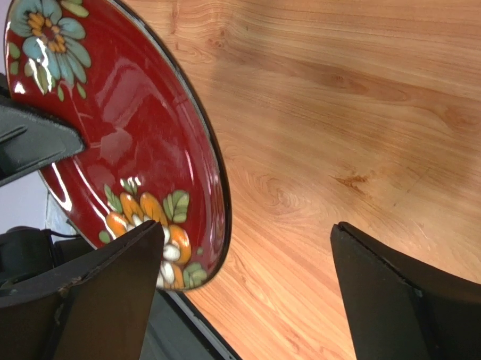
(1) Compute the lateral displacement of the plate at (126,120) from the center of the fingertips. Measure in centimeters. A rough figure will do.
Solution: It's 6 cm to the left.
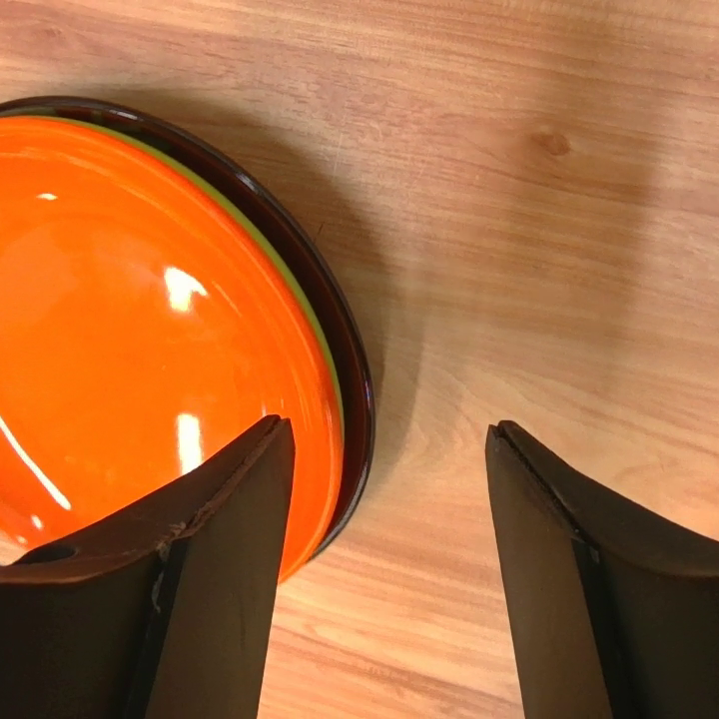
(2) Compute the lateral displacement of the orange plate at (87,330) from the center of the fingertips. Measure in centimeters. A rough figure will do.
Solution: It's 9 cm to the left.
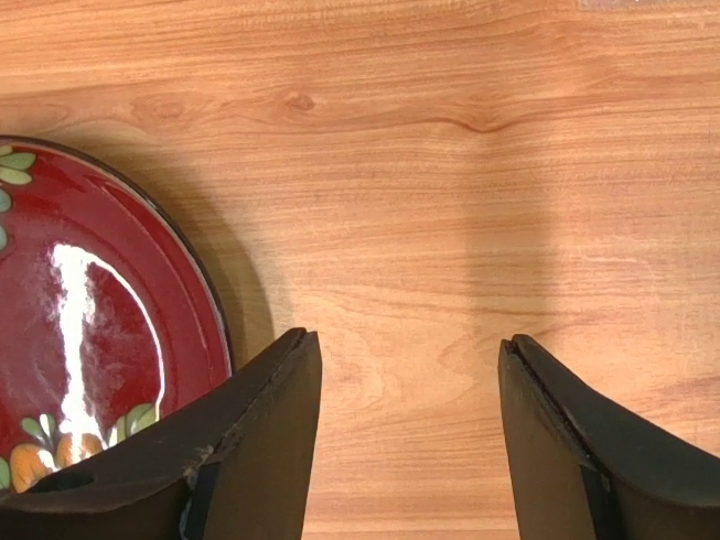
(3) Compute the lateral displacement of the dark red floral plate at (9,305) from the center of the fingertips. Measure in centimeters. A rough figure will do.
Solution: It's 14 cm to the left.
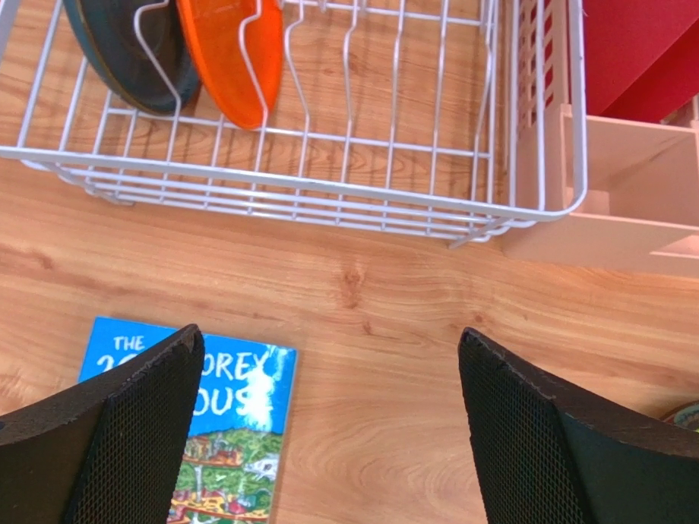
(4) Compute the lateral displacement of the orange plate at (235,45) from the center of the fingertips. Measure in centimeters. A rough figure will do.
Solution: It's 6 cm to the left.
